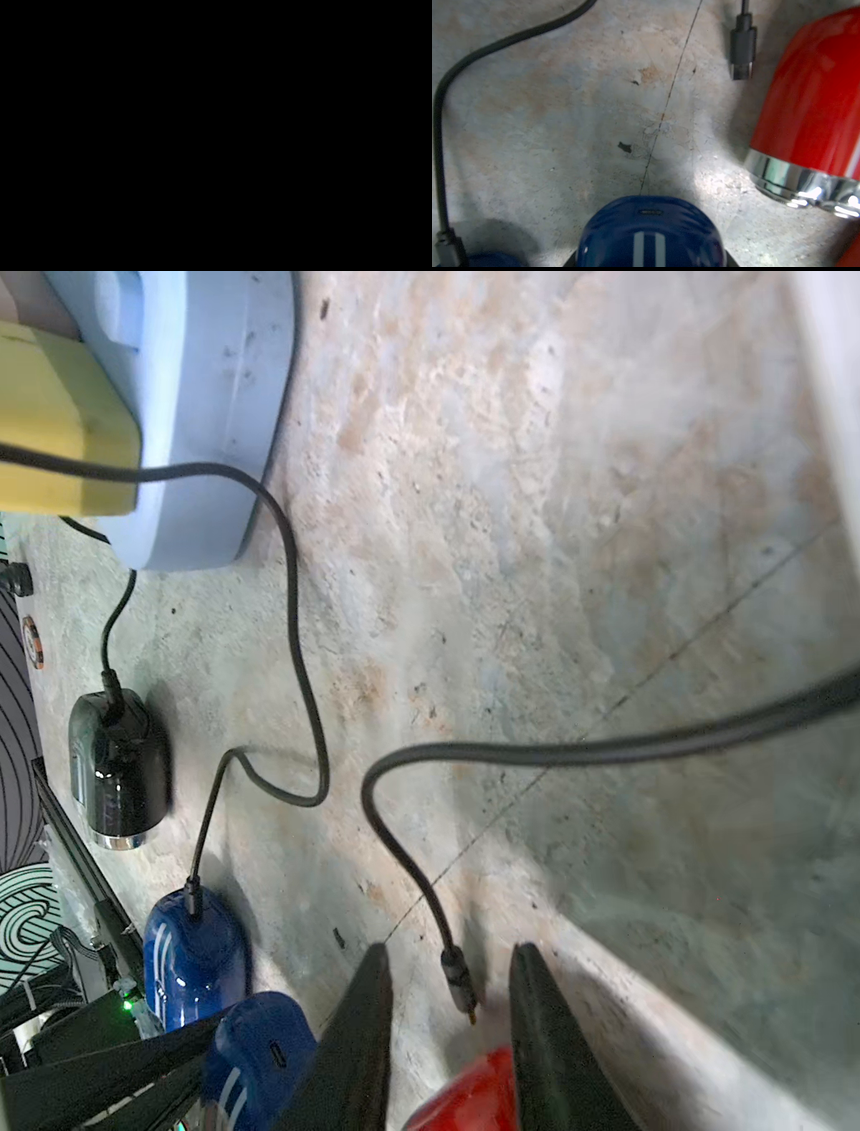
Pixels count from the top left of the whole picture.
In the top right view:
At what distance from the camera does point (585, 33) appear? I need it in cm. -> Approximately 8.9 centimeters
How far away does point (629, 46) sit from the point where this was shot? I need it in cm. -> Approximately 9.0 centimeters
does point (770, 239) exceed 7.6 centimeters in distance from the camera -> Yes
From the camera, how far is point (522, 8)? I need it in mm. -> Approximately 87 millimeters
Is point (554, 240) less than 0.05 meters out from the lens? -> No
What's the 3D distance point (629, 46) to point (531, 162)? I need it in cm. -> Approximately 6.8 centimeters
